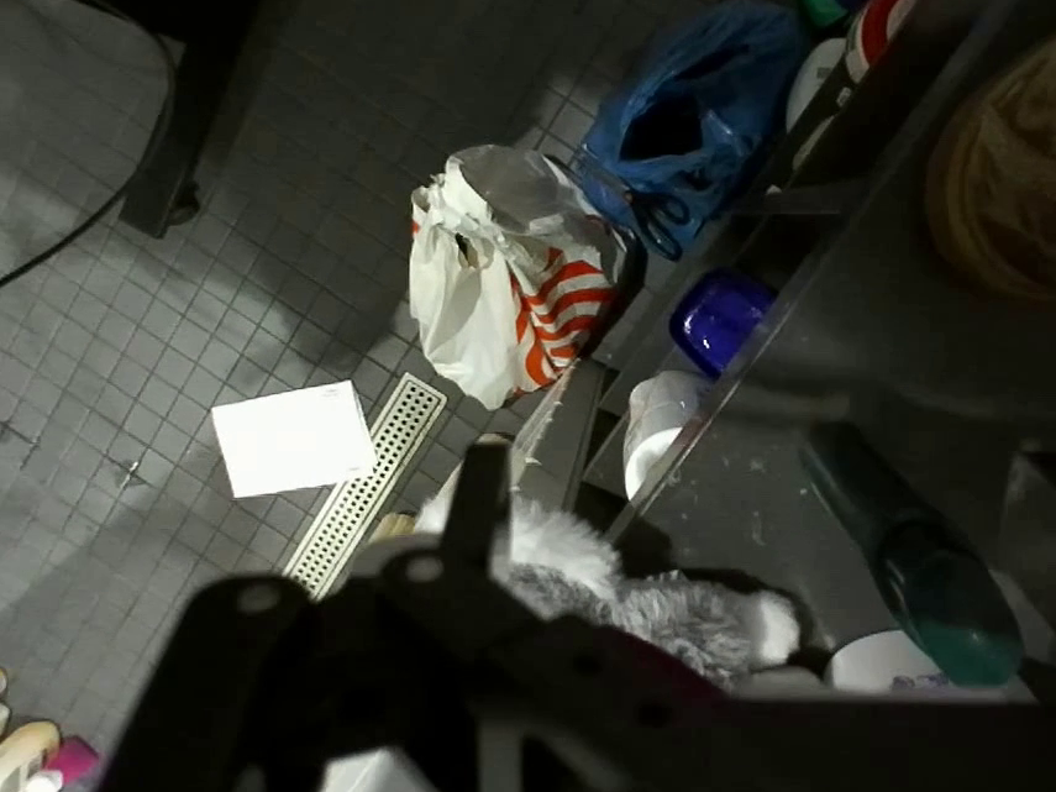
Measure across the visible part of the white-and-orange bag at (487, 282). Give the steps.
True size: about 28.0 cm
Endpoints: (422, 346), (580, 193)
Apparent size = sqrt((580 - 422)^2 + (346 - 193)^2) = 220 px
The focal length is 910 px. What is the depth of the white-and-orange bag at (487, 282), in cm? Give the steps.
Distance = focal length * true size / apparent size = 910 * 28.0 / 220 = 115.8 cm
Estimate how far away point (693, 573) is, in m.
0.367
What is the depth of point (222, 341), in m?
1.270
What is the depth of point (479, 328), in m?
1.164
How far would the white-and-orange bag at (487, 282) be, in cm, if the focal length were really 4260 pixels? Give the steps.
Distance = focal length * true size / apparent size = 4260 * 28.0 / 220 = 542.2 cm
